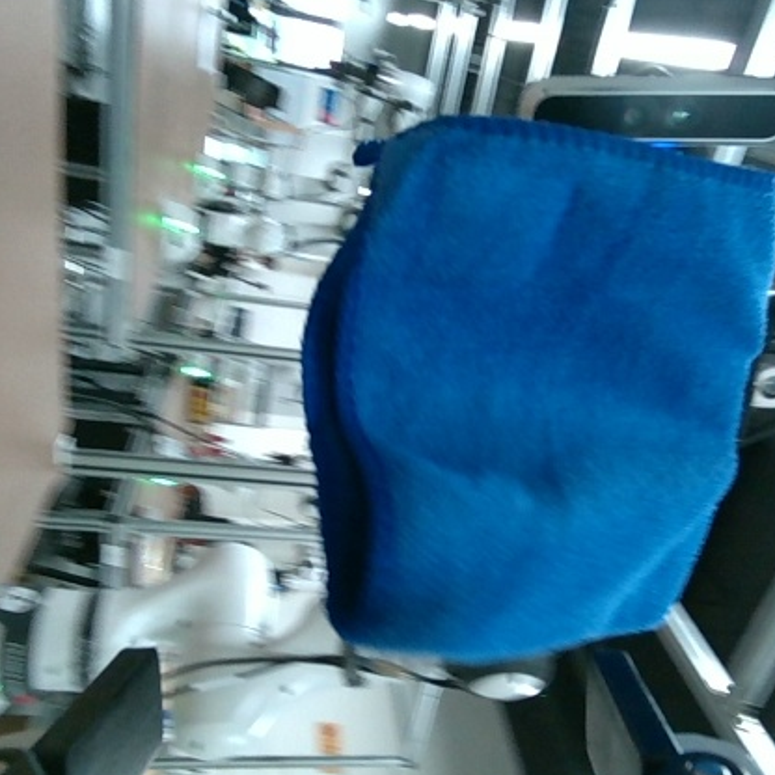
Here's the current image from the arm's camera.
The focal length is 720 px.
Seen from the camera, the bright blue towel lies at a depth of 15 cm.
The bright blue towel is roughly 9 cm across.
